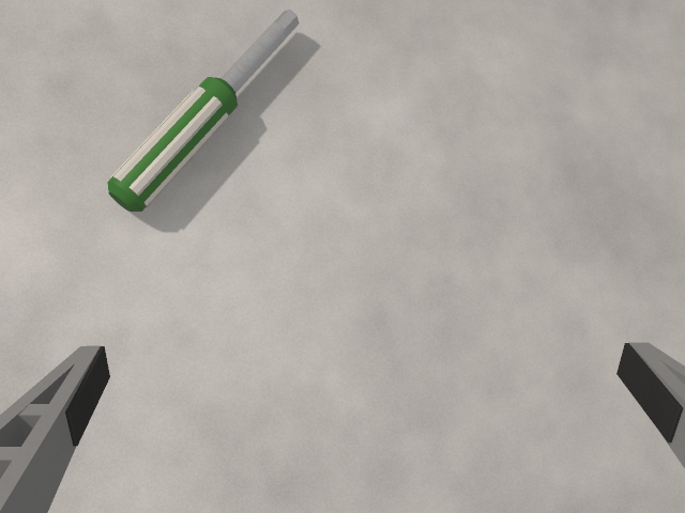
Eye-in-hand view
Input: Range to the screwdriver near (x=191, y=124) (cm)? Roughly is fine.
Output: roughly 24 centimeters
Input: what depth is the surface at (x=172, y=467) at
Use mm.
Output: roughly 226 millimeters
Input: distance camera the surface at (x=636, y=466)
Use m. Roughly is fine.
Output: roughly 0.28 meters
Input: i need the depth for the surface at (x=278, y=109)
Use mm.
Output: roughly 269 millimeters
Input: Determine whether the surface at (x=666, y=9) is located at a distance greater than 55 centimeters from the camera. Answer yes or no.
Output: no
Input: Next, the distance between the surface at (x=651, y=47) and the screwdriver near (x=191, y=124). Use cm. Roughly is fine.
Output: roughly 25 centimeters
